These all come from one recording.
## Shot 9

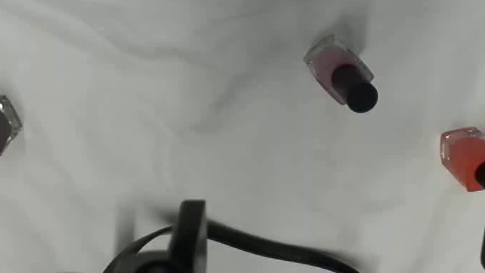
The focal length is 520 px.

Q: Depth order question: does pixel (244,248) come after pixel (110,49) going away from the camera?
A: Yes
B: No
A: A
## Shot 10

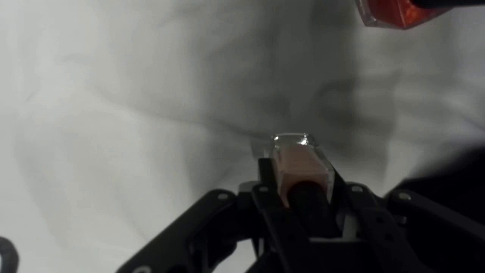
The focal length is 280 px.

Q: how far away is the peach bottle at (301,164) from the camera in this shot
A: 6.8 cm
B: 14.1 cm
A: B
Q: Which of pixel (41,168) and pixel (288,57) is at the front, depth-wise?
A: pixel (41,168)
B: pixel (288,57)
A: B
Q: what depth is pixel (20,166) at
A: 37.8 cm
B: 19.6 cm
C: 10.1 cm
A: B
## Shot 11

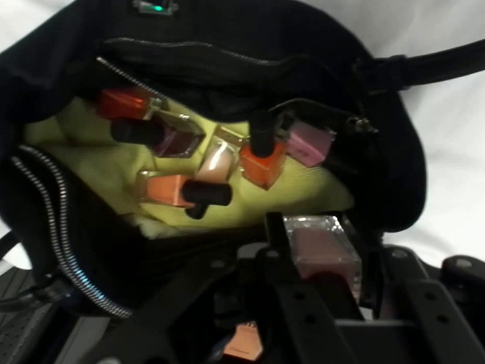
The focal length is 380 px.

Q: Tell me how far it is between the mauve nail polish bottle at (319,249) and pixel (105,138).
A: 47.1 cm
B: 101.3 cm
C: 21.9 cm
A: C
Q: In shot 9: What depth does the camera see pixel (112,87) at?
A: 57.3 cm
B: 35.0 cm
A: B
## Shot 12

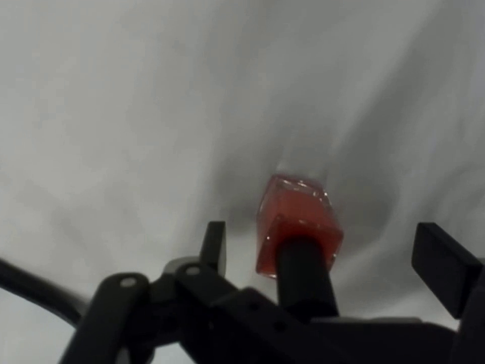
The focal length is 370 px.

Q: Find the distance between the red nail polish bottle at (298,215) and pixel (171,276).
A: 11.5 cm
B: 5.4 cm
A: B
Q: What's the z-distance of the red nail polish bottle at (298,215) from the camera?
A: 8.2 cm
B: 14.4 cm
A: B
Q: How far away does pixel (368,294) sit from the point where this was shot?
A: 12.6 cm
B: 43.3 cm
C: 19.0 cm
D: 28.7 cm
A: C
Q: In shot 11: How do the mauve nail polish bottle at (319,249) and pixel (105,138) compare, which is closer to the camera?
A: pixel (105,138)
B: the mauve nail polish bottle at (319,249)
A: B
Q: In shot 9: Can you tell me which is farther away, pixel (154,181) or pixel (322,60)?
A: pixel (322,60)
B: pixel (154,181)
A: B
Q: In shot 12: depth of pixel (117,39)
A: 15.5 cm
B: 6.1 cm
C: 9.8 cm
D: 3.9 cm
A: A
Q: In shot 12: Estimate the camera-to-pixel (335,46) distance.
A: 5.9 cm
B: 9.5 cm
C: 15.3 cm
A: C
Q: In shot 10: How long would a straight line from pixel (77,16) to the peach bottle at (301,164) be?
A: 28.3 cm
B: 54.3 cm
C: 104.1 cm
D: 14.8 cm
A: D
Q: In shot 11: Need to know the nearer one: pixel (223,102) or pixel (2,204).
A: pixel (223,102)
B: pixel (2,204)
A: B
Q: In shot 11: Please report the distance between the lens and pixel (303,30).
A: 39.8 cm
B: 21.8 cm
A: B
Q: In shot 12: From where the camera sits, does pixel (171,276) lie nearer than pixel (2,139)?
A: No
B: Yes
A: B
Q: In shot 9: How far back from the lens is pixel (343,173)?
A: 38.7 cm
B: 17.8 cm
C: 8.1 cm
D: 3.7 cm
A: A
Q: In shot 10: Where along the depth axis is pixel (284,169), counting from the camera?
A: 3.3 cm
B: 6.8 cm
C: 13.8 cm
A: C
